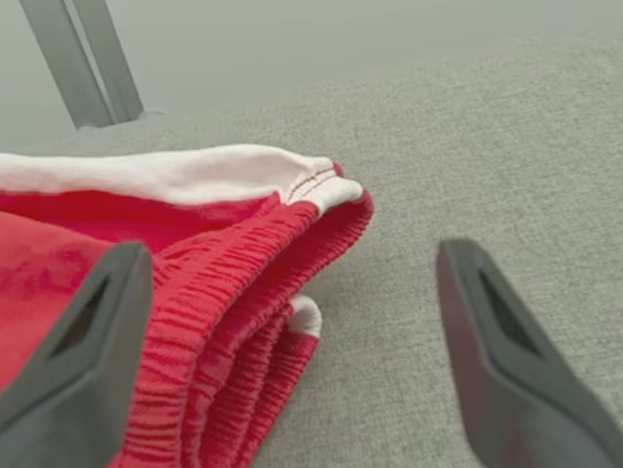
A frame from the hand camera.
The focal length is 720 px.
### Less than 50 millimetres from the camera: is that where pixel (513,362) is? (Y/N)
N

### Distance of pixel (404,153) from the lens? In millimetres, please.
319 millimetres

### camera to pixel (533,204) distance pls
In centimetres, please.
27 centimetres

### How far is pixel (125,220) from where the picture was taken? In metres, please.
0.24 metres

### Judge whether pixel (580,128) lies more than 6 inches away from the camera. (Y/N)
Y

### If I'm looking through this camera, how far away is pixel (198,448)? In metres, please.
0.17 metres

